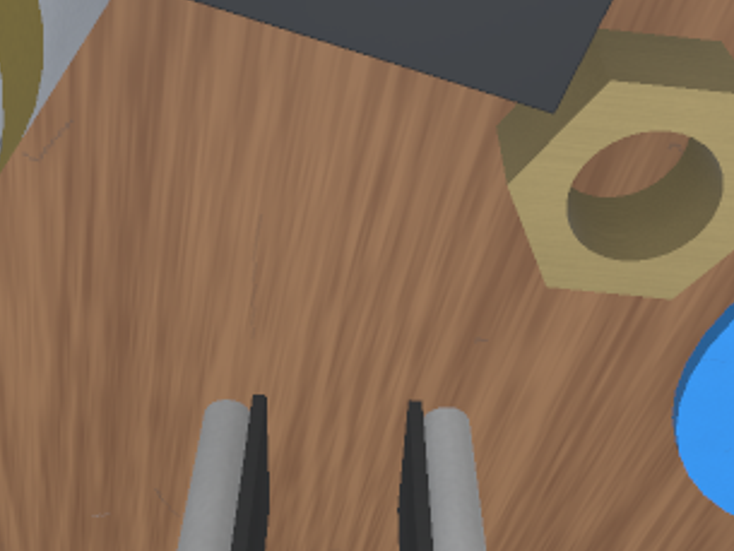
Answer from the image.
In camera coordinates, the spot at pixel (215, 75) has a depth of 16.0 centimeters.
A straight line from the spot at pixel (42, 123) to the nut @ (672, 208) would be 11.4 centimeters long.
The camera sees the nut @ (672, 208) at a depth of 16.3 centimeters.
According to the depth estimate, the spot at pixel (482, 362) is 19.9 centimeters from the camera.
